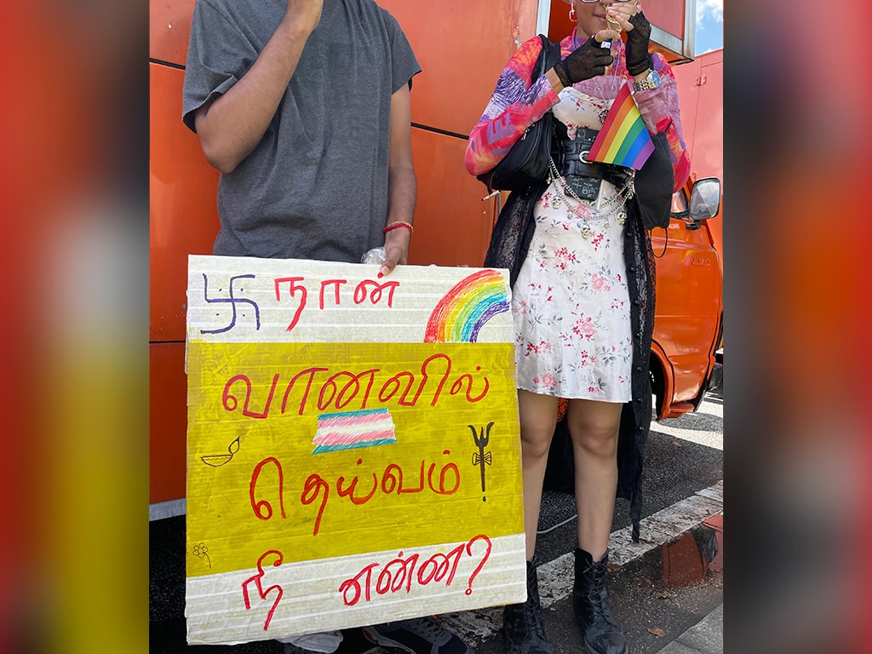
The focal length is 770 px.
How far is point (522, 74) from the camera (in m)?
1.898
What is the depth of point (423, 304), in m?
1.566
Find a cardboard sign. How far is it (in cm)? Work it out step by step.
Pixel: (348, 446)
Endpoints: (327, 629), (366, 266)
Apparent size = sqrt((366 - 327)**2 + (629 - 266)**2) = 365 px
Physical size ~ 70.6 cm
Depth = focal length * physical size / apparent size = 770 * 70.6 / 365 = 148.9 cm
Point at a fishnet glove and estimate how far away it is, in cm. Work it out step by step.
Pixel: (639, 45)
Endpoints: (638, 74), (640, 11)
Apparent size = sqrt((640 - 638)**2 + (74 - 11)**2) = 63 px
Physical size ~ 14.4 cm
Depth = focal length * physical size / apparent size = 770 * 14.4 / 63 = 176.0 cm
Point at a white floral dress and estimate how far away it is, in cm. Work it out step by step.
Pixel: (575, 286)
Endpoints: (572, 396), (580, 93)
Apparent size = sqrt((580 - 572)**2 + (396 - 93)**2) = 303 px
Physical size ~ 75.9 cm
Depth = focal length * physical size / apparent size = 770 * 75.9 / 303 = 192.9 cm
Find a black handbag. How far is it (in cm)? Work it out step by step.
Pixel: (529, 144)
Endpoints: (511, 189), (558, 43)
Apparent size = sqrt((558 - 511)**2 + (189 - 43)**2) = 153 px
Physical size ~ 37.5 cm
Depth = focal length * physical size / apparent size = 770 * 37.5 / 153 = 188.7 cm
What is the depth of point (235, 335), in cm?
141.7
